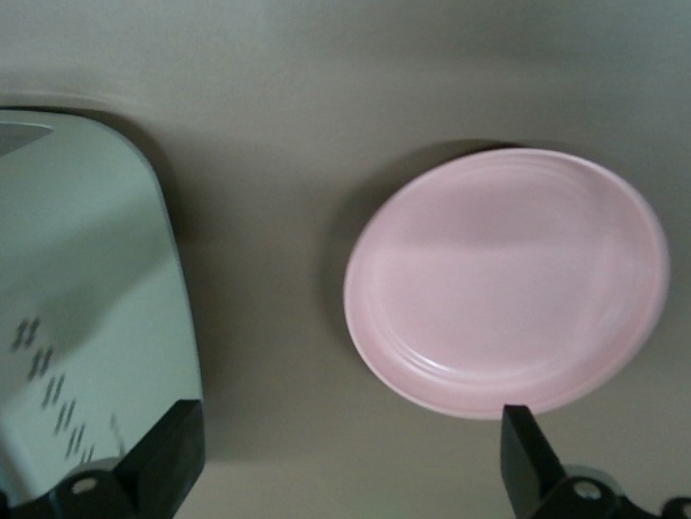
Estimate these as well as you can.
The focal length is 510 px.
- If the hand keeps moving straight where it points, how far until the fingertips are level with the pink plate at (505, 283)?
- 0.171 m
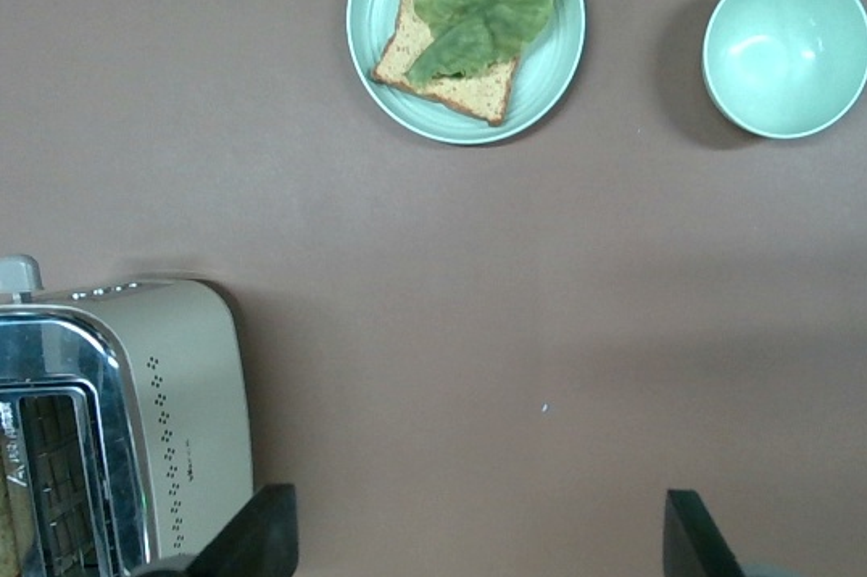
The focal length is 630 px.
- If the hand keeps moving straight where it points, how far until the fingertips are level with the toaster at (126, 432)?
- 0.233 m
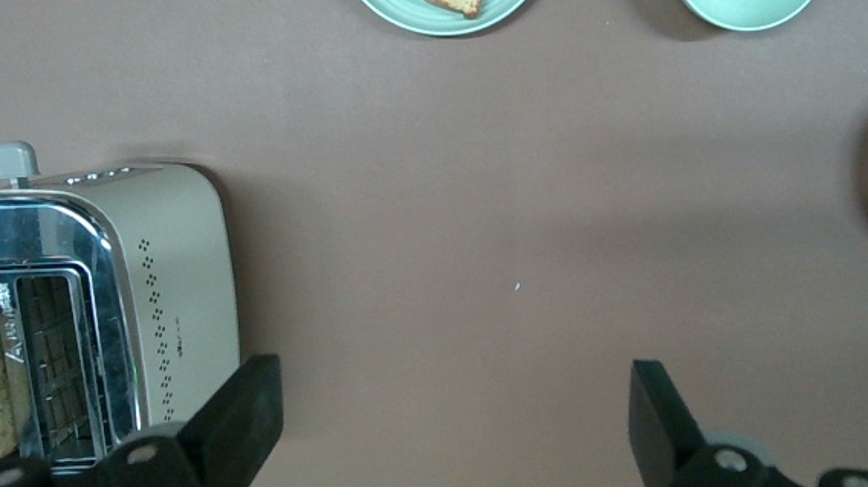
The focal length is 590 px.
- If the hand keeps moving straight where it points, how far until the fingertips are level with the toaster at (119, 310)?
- 0.231 m
